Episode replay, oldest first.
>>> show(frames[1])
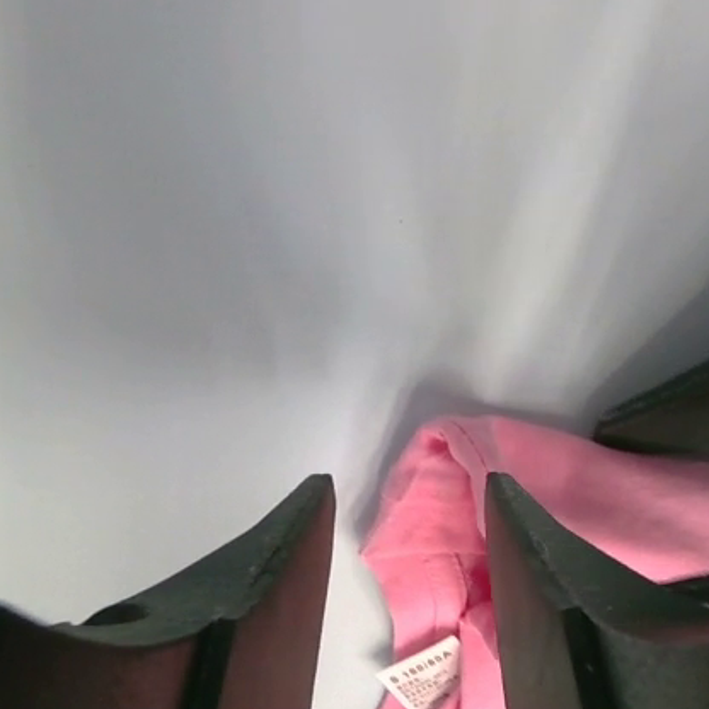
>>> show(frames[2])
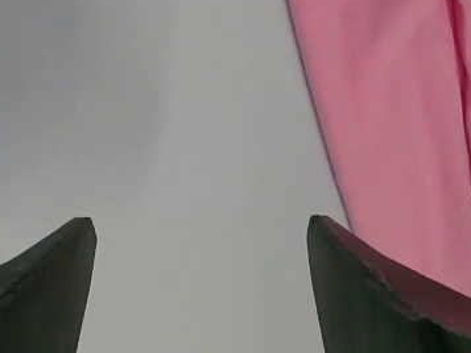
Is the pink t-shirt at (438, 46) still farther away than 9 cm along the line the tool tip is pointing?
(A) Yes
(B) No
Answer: A
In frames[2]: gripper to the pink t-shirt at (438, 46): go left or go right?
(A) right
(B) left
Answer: A
